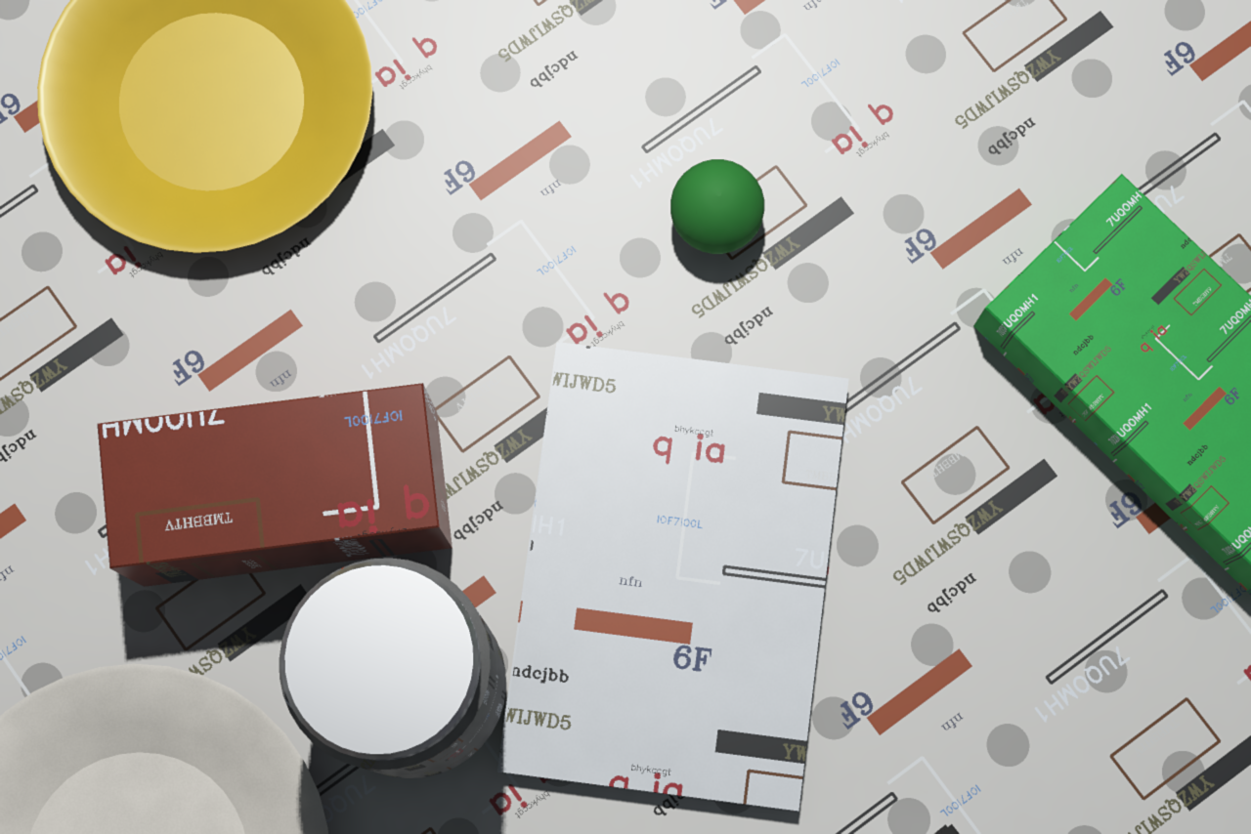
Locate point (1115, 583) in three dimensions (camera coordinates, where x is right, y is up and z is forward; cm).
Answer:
(21.9, -7.5, 106.9)

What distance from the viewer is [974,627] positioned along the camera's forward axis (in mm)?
1066

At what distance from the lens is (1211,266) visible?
105.5 centimetres

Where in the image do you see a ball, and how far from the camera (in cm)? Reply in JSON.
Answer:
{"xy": [717, 206], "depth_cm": 105.8}

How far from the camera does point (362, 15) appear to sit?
1.119 meters

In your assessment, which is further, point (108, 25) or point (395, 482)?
point (108, 25)

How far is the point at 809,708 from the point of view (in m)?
1.049

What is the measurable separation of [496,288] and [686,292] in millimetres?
87

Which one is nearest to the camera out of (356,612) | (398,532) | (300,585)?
(356,612)

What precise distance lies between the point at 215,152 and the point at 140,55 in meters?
0.060

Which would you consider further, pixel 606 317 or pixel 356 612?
pixel 606 317

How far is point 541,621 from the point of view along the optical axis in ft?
3.465

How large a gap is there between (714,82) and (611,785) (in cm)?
32.8

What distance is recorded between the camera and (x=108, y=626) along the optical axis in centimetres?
106.9

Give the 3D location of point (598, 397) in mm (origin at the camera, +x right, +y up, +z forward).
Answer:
(-12, 9, 1074)

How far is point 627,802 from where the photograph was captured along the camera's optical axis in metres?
1.053

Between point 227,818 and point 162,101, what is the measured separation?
331 mm

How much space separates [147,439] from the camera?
3.315 ft

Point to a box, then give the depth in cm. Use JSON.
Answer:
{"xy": [274, 485], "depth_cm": 100.7}
